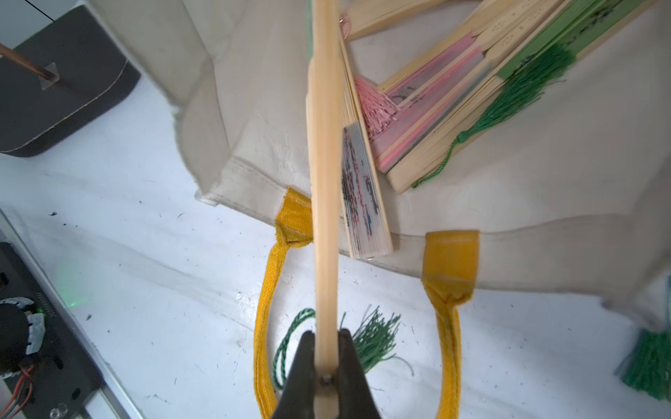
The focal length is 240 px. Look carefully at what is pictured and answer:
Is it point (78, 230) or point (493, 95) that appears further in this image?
point (78, 230)

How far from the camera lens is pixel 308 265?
0.219m

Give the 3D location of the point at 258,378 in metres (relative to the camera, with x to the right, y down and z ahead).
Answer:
(-0.060, 0.137, 0.204)

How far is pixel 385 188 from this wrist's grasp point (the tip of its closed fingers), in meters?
0.127

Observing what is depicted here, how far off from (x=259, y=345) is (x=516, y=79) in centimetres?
28.0

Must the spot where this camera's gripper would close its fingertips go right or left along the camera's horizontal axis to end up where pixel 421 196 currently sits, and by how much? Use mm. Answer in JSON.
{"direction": "right", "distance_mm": 75}

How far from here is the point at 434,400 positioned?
0.190 m

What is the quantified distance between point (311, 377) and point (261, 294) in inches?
6.27

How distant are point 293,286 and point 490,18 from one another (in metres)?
0.254

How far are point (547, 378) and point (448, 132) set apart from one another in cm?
19.5

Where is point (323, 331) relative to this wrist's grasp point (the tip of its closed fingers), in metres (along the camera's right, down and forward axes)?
(-0.002, -0.014, -0.021)

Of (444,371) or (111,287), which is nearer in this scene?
(444,371)

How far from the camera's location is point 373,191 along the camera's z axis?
182 mm

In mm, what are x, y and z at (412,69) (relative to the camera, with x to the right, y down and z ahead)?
(67, -104, 186)

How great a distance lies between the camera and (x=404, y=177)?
0.609 ft

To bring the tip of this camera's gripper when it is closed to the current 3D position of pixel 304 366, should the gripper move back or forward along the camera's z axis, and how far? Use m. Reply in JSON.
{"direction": "back", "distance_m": 0.021}

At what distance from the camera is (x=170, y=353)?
0.224m

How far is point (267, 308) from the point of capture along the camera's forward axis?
0.215m

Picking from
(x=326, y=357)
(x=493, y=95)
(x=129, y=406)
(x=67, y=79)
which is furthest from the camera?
(x=67, y=79)

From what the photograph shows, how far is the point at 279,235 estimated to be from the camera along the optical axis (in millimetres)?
195

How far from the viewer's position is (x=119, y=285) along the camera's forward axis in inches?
9.50

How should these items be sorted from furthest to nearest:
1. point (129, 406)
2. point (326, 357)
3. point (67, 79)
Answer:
point (67, 79) > point (129, 406) > point (326, 357)

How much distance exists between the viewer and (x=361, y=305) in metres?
0.208

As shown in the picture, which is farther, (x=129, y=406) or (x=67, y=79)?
(x=67, y=79)

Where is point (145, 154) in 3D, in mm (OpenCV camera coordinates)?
(-203, -58, 261)

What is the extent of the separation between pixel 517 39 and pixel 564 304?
0.195m

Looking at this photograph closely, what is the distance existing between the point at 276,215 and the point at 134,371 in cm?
20.5
